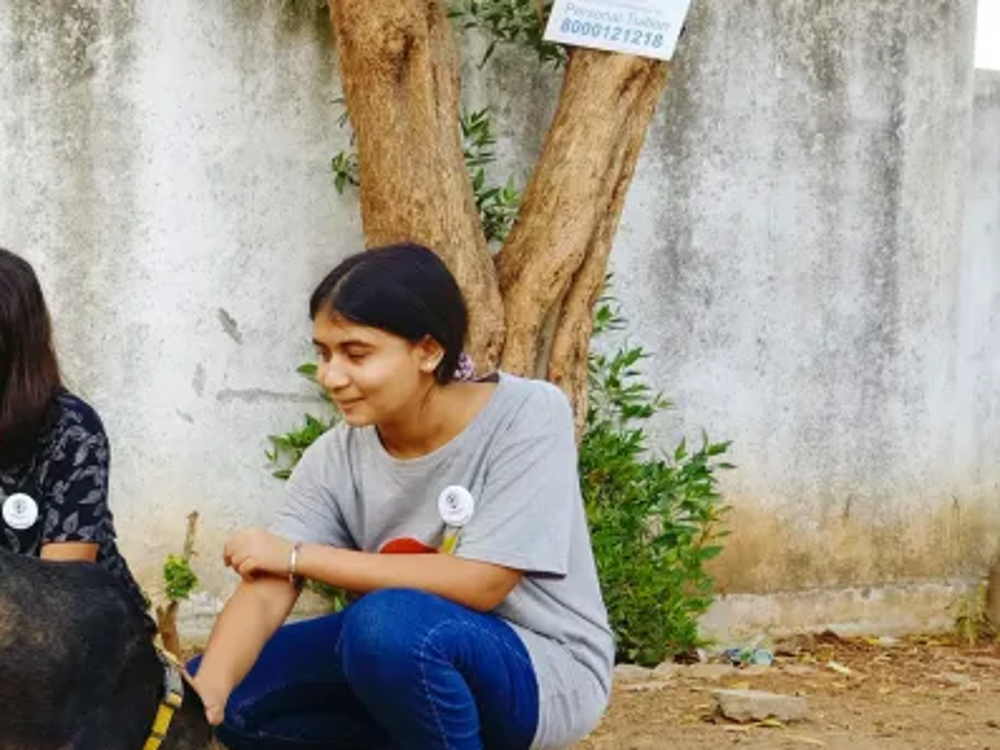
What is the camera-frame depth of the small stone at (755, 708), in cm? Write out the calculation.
Edge pixels: (712, 705), (809, 710)
Physical size across the view ≈ 32.6 cm
Apparent size = √((809 - 712)² + (710 - 705)²) = 97 px
Focal length ≈ 1840 px
Depth = focal length × physical size / apparent size = 1840 × 32.6 / 97 = 618.4 cm
